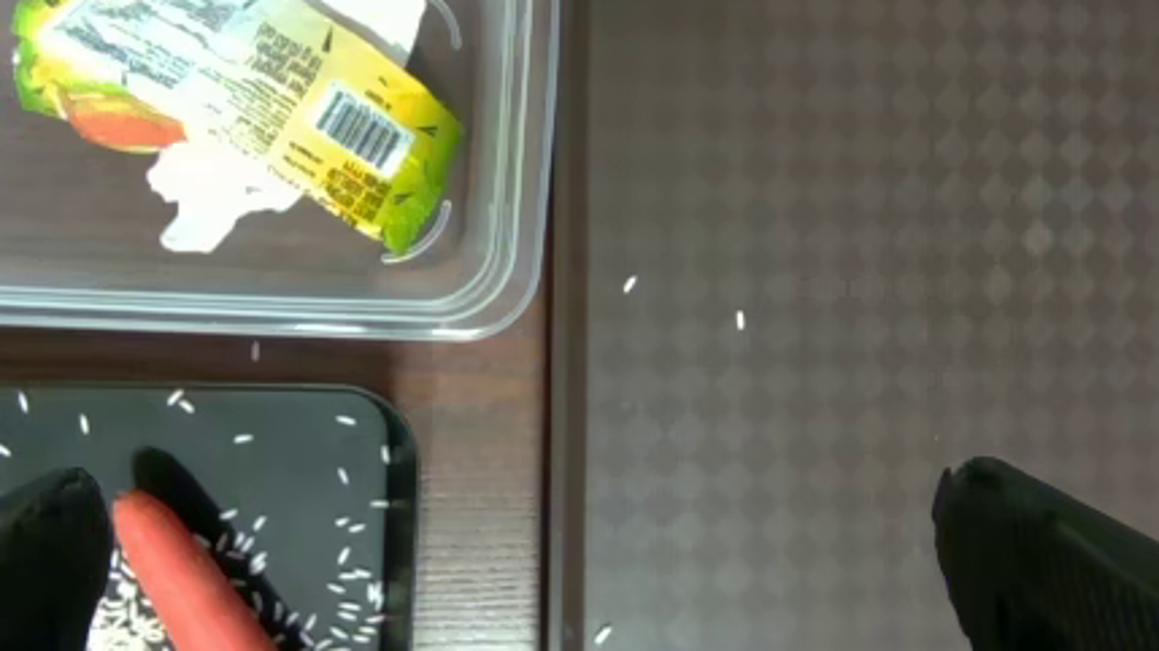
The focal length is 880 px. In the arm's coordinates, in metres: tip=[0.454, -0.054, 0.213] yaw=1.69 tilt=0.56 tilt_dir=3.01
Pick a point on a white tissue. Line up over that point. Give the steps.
White tissue: at (209, 179)
Where the gripper would land: (424, 340)
Gap right in the picture ≈ -0.073 m
Gap up in the picture ≈ 0.054 m
Picture right, in the arm's axes = (cos(yaw), sin(yaw)) = (cos(1.69), sin(1.69)) = (-0.119, 0.993)
Picture up, in the arm's axes = (-sin(yaw), cos(yaw)) = (-0.993, -0.119)
Move = gap right · picture right + gap up · picture up = -0.073 · (-0.119, 0.993) + 0.054 · (-0.993, -0.119) = (-0.045, -0.079) m
Goal = tip + move = (0.454, -0.054) + (-0.045, -0.079) = (0.409, -0.133) m
Distance to move = √((-0.045)² + (-0.079)²) = 0.091 m
Lined up before moving (within 0.02 m)? 0.091 ≥ 0.02, so no
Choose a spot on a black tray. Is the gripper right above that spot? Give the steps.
Black tray: at (930, 206)
Where the gripper would land: (424, 340)
Gap right in the picture ≈ 0.193 m
Gap up in the picture ≈ 0.052 m
Picture right, in the arm's axes = (cos(yaw), sin(yaw)) = (cos(1.69), sin(1.69)) = (-0.119, 0.993)
Picture up, in the arm's axes = (-sin(yaw), cos(yaw)) = (-0.993, -0.119)
Move = gap right · picture right + gap up · picture up = 0.193 · (-0.119, 0.993) + 0.052 · (-0.993, -0.119) = (-0.075, 0.185) m
Goal = tip + move = (0.454, -0.054) + (-0.075, 0.185) = (0.379, 0.131) m
Distance to move = √((-0.075)² + 0.185²) = 0.200 m
Lined up (within 0.02 m)? 0.200 ≥ 0.02, so no
